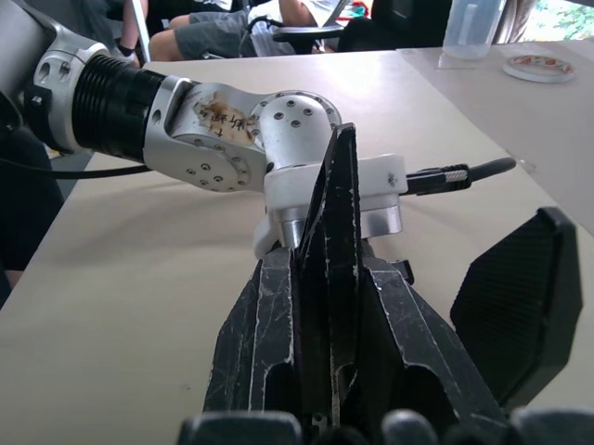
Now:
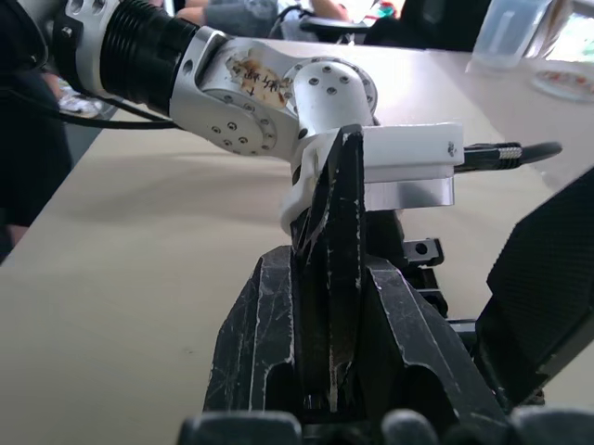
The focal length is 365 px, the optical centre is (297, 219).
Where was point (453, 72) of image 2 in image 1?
[425, 69]
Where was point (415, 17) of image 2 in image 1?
[386, 14]
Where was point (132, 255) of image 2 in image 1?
[119, 300]
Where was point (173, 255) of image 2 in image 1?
[160, 295]
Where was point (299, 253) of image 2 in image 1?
on the gripper
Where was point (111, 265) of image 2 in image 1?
[100, 313]
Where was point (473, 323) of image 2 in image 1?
hidden
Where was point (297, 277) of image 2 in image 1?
on the gripper
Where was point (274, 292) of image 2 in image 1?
on the gripper
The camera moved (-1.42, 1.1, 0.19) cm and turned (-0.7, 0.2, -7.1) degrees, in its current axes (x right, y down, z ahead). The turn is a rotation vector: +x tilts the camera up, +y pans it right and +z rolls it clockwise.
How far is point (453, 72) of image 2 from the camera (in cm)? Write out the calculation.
Same point in image 1: (425, 69)
Lens distortion: small
With the camera's turn undone = (425, 69) rotated by (0.7, -0.2, 7.1) degrees = (442, 81)
Parallax in x = 442 − 453 = -11 px
Pixels from centre = 442 − 297 = 145 px
Depth = (focal length × move right − pixels from centre × move ahead) / parallax = (365 × (-1.42) − 145 × 0.19) / (-11) = (-518.3 − 27.55) / (-11) = -545.85 / (-11) = 49.6 cm
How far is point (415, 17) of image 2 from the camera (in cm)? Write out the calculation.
Same point in image 1: (386, 14)
Lens distortion: small
With the camera's turn undone = (386, 14) rotated by (0.7, -0.2, 7.1) degrees = (410, 21)
Parallax in x = 410 − 415 = -5 px, too small to triangulate
Estimated depth ≈ 104.0 cm
